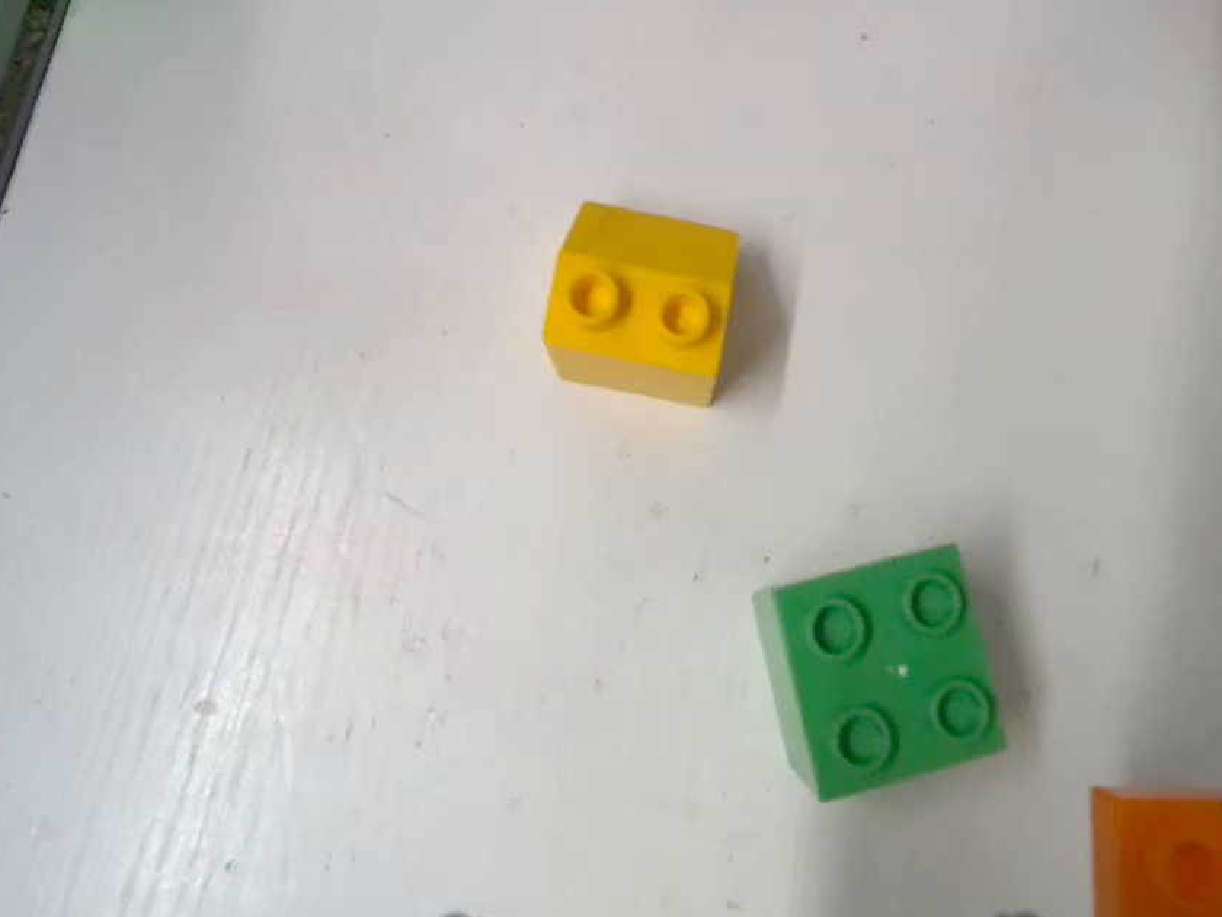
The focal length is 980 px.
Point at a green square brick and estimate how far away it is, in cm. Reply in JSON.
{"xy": [877, 658], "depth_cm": 15.5}
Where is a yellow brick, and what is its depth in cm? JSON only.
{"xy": [645, 277], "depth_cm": 17.4}
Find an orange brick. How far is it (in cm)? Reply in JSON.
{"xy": [1216, 876], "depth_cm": 14.3}
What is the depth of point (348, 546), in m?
0.189
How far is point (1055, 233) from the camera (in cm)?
21.2
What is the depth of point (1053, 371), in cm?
20.6
